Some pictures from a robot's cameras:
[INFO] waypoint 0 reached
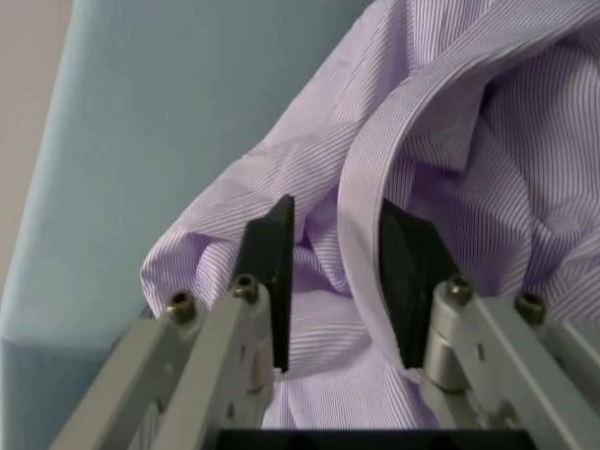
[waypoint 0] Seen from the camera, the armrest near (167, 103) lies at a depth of 60.5 cm.
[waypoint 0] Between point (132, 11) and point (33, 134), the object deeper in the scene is point (33, 134).
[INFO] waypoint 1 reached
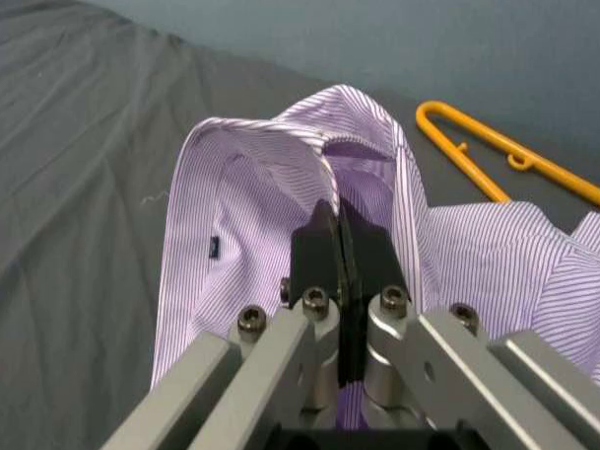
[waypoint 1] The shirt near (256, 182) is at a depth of 20.0 cm.
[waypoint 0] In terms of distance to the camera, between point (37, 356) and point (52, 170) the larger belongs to point (37, 356).
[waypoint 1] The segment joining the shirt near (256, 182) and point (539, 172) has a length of 31.3 cm.
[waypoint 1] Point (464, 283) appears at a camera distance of 21.3 cm.
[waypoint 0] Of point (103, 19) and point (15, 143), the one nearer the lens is point (103, 19).
